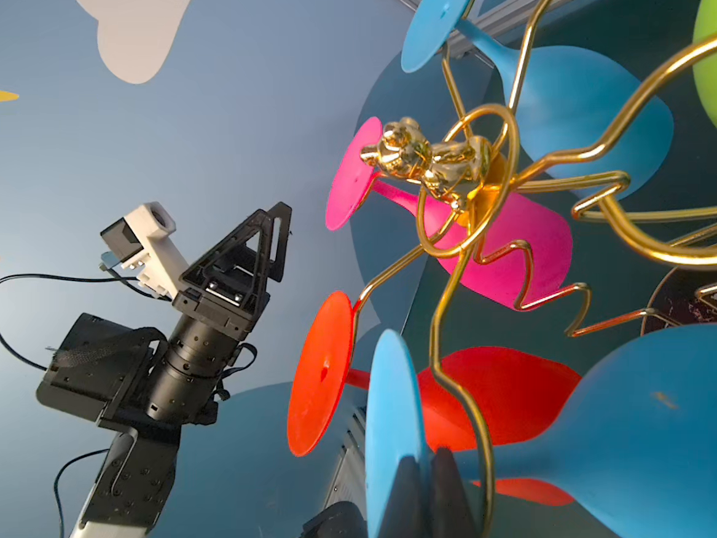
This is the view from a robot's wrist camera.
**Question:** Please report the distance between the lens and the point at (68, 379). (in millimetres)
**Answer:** I'd say 382 millimetres.

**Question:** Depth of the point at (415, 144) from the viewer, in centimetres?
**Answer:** 15.7 centimetres or so.

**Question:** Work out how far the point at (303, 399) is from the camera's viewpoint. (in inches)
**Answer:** Looks like 8.7 inches.

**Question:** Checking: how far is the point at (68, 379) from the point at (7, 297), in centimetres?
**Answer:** Around 38.2 centimetres.

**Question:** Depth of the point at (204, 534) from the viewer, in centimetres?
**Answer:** Somewhere near 82.1 centimetres.

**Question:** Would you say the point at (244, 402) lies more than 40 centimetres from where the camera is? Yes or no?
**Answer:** Yes

